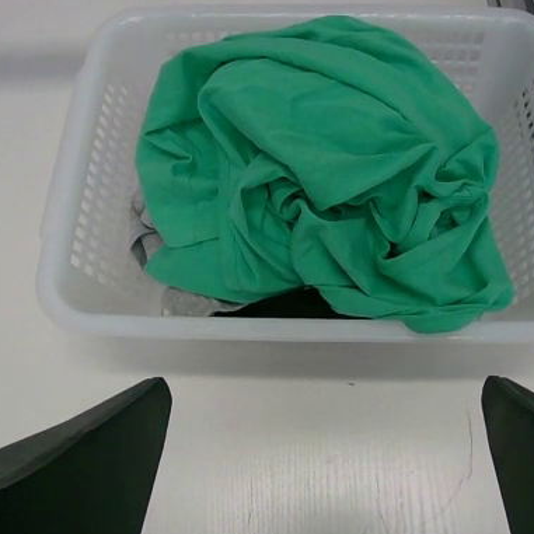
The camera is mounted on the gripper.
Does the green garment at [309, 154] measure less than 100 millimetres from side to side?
No
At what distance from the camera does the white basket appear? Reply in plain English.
About 425 millimetres from the camera.
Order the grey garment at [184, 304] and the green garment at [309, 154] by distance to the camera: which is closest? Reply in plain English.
The green garment, by the look of it.
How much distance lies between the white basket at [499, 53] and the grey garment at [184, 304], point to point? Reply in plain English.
Roughly 311 millimetres in a straight line.
